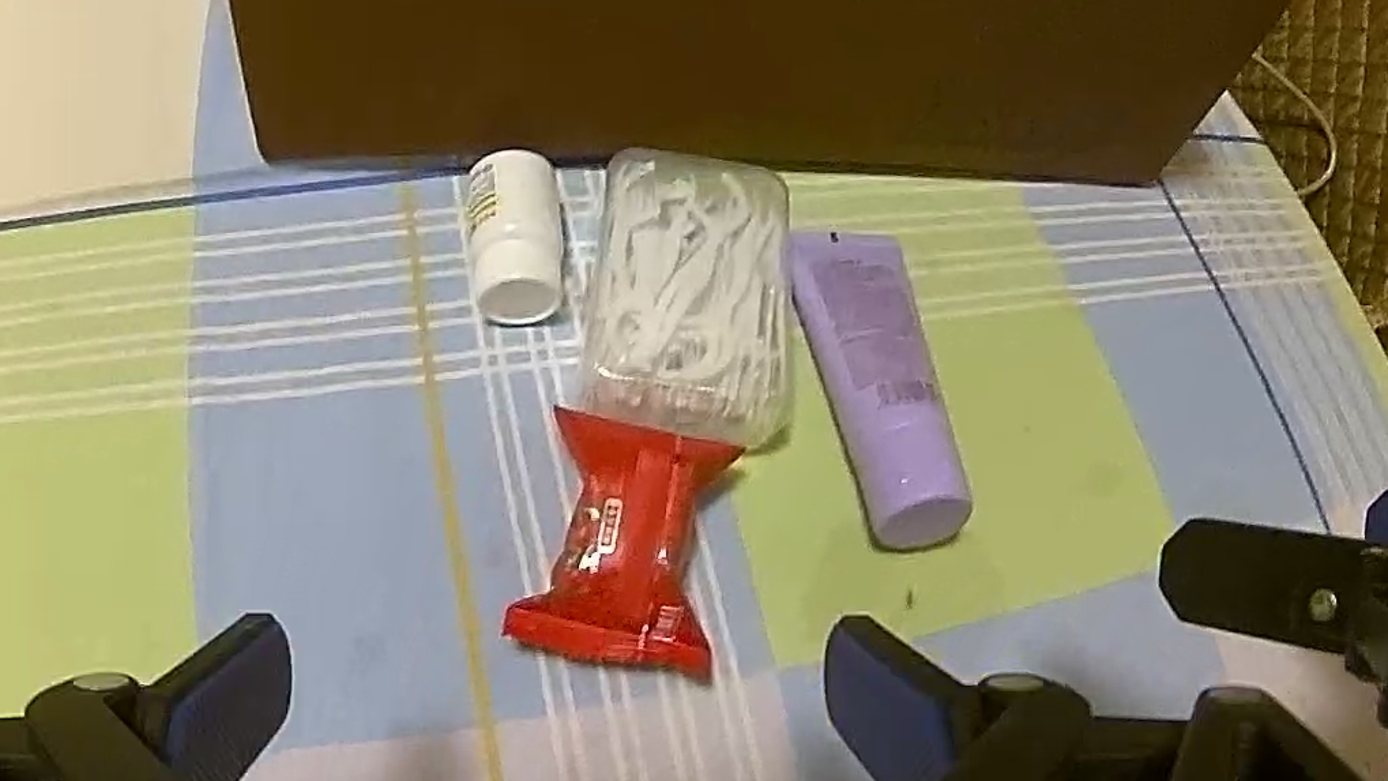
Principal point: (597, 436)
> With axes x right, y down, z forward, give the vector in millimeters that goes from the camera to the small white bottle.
(-14, -43, 288)
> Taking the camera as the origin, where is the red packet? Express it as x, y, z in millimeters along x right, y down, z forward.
(14, 37, 239)
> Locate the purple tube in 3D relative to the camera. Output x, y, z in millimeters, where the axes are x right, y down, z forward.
(90, -5, 277)
